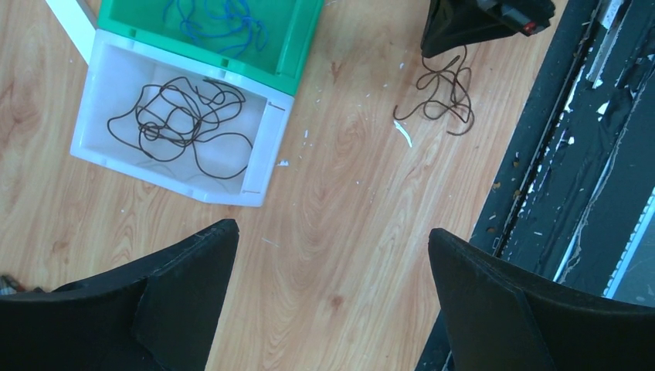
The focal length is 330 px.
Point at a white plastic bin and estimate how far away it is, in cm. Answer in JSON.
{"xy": [130, 65], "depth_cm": 32.9}
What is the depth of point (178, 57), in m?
0.30
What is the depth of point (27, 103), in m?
0.39
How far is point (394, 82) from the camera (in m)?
0.36
